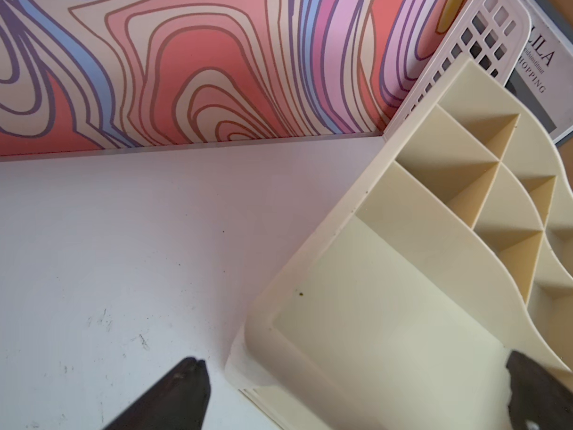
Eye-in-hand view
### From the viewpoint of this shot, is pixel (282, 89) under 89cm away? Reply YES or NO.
YES

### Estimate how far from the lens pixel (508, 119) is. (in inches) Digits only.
7

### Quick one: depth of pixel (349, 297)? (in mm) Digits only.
161

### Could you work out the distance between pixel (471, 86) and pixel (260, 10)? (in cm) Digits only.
24

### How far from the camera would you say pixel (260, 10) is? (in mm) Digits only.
328

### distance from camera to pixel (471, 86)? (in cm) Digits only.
18

